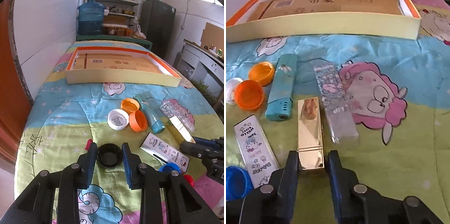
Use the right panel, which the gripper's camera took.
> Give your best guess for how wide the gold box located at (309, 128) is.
Approximately 1.8cm
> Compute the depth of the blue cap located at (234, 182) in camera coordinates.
Approximately 12.7cm
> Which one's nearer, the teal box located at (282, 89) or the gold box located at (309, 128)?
The gold box
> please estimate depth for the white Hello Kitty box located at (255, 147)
Approximately 13.5cm
